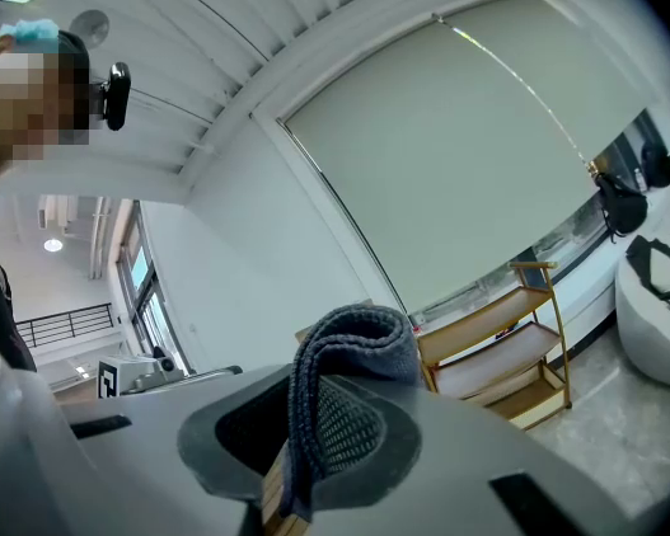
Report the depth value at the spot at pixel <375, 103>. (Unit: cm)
approximately 126.7 centimeters
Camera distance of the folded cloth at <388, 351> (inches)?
approximately 3.5 inches
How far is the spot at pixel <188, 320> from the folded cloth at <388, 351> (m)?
approximately 2.666 meters
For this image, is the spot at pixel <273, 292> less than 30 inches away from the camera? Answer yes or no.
no
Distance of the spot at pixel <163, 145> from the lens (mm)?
approximately 1228 millimeters
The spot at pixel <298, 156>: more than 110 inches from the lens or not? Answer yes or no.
no
